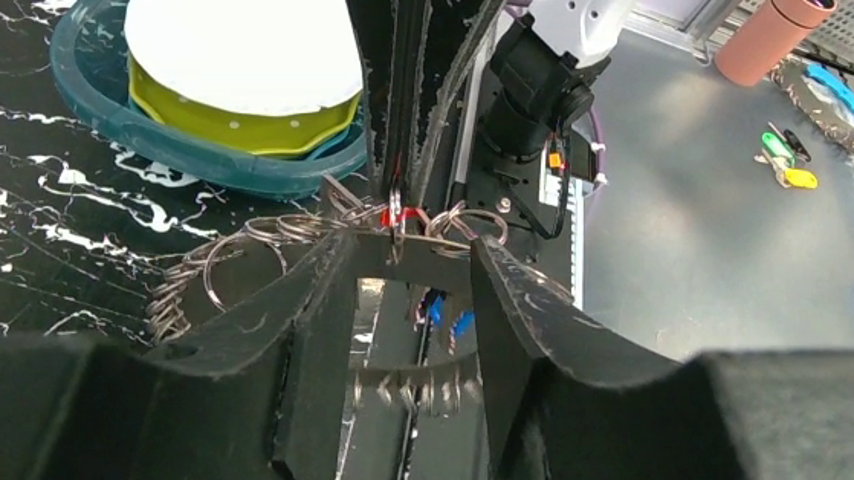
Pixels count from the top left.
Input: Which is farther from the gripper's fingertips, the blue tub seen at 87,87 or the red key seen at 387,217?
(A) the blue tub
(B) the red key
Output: A
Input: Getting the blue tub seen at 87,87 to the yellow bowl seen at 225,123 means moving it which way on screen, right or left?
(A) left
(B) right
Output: B
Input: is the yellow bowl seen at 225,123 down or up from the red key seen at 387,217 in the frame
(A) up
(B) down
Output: A
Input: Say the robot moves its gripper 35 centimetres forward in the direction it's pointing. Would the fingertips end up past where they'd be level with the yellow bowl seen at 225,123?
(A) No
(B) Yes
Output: B
